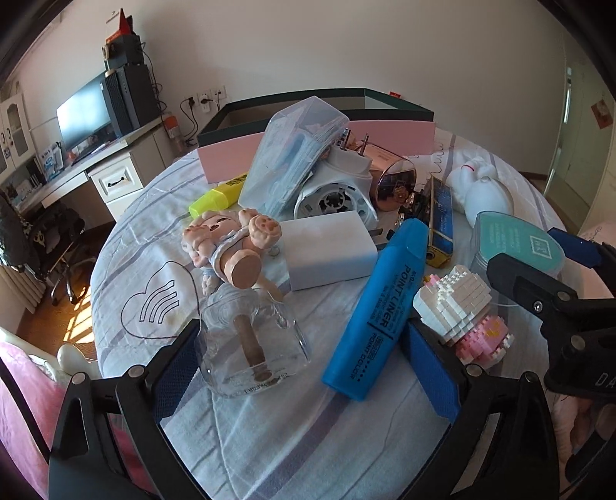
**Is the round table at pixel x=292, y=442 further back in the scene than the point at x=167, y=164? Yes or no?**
No

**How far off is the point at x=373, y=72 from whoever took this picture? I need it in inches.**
43.0in

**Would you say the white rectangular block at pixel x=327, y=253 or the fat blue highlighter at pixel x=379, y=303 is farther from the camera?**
The white rectangular block

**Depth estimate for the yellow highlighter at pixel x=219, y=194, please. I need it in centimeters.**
19.4cm

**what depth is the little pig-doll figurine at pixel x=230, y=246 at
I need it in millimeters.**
107mm

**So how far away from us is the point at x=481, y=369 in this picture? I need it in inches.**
2.4in

